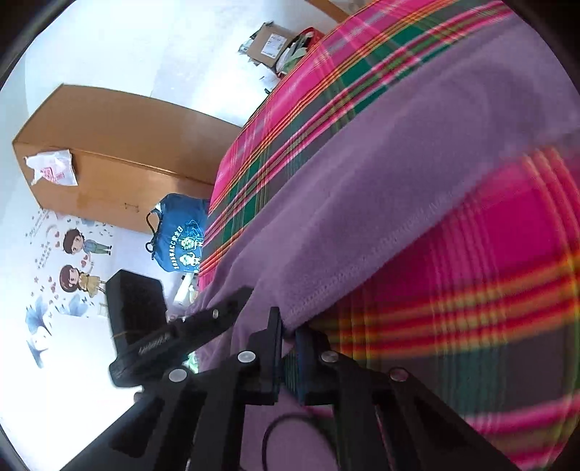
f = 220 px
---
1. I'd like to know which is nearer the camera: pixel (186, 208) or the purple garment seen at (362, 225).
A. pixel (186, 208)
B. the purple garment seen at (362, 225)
B
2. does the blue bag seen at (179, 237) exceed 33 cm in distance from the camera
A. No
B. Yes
B
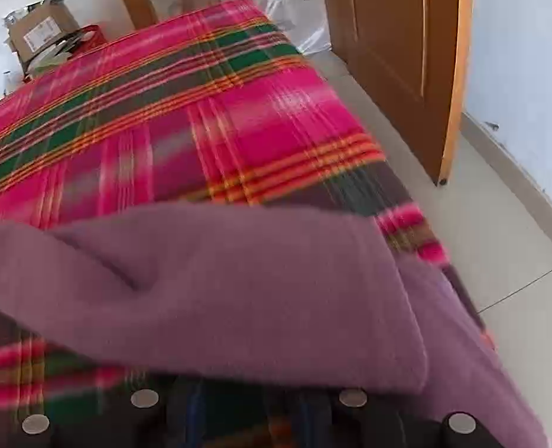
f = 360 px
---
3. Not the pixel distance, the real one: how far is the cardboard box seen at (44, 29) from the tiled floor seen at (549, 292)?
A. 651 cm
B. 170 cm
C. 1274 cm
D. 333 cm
B
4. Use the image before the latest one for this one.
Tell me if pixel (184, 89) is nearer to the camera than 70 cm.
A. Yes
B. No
B
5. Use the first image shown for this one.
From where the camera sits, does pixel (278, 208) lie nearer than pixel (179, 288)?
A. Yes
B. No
A
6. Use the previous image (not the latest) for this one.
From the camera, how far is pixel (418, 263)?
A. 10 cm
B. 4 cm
A
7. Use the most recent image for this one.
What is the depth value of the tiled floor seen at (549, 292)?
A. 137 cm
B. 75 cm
B
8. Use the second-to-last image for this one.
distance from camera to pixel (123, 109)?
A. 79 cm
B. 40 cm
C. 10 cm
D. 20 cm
A
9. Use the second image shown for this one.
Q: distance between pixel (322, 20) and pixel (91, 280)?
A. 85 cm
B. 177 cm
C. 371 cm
B
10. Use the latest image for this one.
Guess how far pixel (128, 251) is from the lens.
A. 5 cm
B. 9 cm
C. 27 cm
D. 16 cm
D
